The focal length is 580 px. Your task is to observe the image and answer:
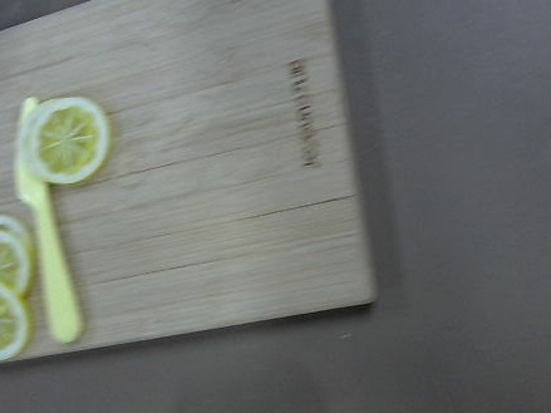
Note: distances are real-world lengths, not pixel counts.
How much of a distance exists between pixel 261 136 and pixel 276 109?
0.062 ft

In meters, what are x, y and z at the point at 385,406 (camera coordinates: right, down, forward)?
(0.066, 0.119, 0.341)

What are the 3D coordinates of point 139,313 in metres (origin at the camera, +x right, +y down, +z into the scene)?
(-0.087, 0.069, 0.385)

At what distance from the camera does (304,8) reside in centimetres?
36.2

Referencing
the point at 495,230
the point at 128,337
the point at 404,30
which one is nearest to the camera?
the point at 495,230

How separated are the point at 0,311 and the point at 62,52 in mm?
184

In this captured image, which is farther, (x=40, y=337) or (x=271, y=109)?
(x=40, y=337)

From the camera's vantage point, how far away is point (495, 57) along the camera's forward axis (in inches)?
13.27

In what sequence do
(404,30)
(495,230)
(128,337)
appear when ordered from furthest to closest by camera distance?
(128,337) → (404,30) → (495,230)

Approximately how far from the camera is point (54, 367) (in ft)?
1.388

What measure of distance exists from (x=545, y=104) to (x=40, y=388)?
0.386 metres

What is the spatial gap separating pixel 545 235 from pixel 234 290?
18.8 centimetres

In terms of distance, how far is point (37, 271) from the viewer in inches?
16.22

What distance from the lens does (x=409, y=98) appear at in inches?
13.86

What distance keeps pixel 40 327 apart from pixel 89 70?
178 millimetres

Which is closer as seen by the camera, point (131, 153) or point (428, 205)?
point (428, 205)

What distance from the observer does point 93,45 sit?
1.360 feet

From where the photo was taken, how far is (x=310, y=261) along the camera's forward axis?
1.142ft

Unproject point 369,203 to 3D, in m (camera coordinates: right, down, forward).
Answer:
(0.058, -0.002, 0.355)

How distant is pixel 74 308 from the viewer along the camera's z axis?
15.50 inches

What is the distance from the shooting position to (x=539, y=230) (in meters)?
0.321

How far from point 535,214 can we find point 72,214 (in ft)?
0.982

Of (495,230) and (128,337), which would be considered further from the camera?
(128,337)
